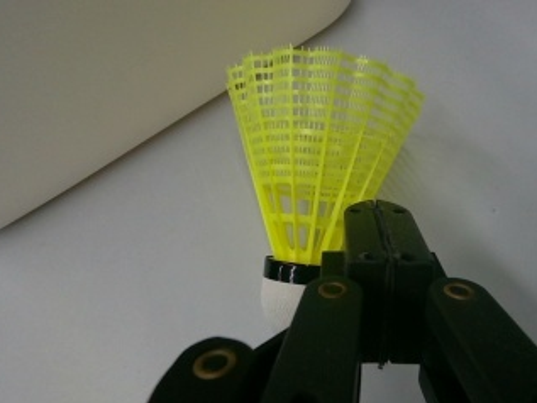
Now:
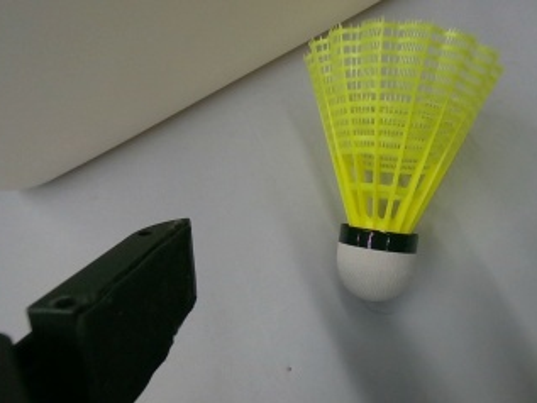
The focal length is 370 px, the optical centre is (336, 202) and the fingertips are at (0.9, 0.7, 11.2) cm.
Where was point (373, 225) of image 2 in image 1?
[296, 258]
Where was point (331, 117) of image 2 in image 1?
[249, 146]
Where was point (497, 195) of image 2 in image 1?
[433, 216]
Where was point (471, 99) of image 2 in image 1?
[390, 124]
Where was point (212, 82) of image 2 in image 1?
[150, 122]
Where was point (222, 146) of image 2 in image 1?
[166, 185]
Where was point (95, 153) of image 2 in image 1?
[39, 199]
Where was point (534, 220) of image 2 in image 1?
[471, 241]
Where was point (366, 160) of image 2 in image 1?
[285, 189]
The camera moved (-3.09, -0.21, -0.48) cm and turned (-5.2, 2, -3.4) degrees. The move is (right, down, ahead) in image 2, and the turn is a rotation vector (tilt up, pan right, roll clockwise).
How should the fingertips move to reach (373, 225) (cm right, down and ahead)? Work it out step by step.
Same point in image 1: (296, 258)
Lens distortion: small
Corrected for the turn = (296, 258) rotated by (5.2, -2, 3.4) degrees = (281, 221)
Shift in x = 281 - 373 = -92 px
Pixels from centre = 281 - 336 = -55 px
Depth = (focal length * move right - pixels from centre * move ahead) / shift = (370 * (-3.09) - (-55) * (-0.48)) / (-92) = (-1143.3 - 26.4) / (-92) = -1169.7 / (-92) = 12.7 cm
Right of the camera = (x - centre x) * depth / focal length = (373 - 336) * 12.7 / 370 = 1.3 cm
Down from the camera = (y - centre y) * depth / focal length = (225 - 202) * 12.7 / 370 = 0.8 cm
Offset = (right, down, depth) - fingertips = (1.3, 0.8, 12.7) - (0.9, 0.7, 11.2) = (0.4, 0.1, 1.5) cm
Would closing now pinch that exact spot? maybe
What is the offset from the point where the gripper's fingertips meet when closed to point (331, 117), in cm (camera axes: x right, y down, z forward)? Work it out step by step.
Same point in image 1: (249, 146)
Lens distortion: small
Corrected for the turn = (249, 146) rotated by (5.2, -2, 3.4) degrees = (238, 105)
Shift in x = 238 - 331 = -93 px
Pixels from centre = 238 - 336 = -98 px
Depth = (focal length * move right - pixels from centre * move ahead) / shift = (370 * (-3.09) - (-98) * (-0.48)) / (-93) = (-1143.3 - 47.04) / (-93) = -1190.34 / (-93) = 12.8 cm
Right of the camera = (x - centre x) * depth / focal length = (331 - 336) * 12.8 / 370 = -0.2 cm
Down from the camera = (y - centre y) * depth / focal length = (117 - 202) * 12.8 / 370 = -2.9 cm
Offset = (right, down, depth) - fingertips = (-0.2, -2.9, 12.8) - (0.9, 0.7, 11.2) = (-1.1, -3.6, 1.6) cm
Would closing now pinch that exact spot? no
